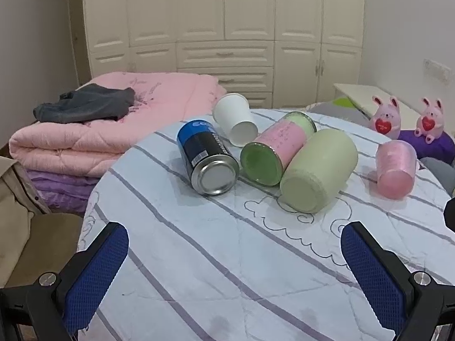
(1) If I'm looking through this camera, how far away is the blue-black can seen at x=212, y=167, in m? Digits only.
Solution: 0.312
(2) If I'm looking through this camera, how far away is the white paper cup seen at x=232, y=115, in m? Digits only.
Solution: 0.439
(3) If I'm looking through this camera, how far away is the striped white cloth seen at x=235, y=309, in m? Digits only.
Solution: 0.193
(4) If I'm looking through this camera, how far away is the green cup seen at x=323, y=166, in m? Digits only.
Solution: 0.287
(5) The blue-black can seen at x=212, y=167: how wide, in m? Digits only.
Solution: 0.058
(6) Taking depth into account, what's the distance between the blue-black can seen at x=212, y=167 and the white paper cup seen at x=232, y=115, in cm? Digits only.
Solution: 15.3
